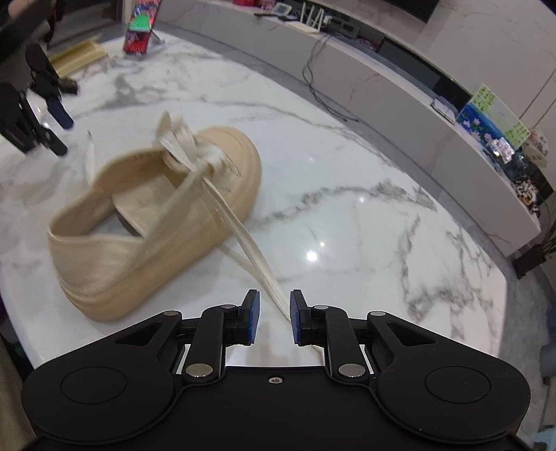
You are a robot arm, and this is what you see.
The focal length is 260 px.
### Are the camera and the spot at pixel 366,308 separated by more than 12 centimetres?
Yes.

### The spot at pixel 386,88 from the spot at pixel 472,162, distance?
About 57.8 centimetres.

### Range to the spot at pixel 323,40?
About 113.3 centimetres.

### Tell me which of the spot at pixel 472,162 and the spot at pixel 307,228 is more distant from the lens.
The spot at pixel 472,162.

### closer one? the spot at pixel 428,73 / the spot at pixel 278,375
The spot at pixel 278,375.

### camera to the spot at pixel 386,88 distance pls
About 109.1 centimetres.

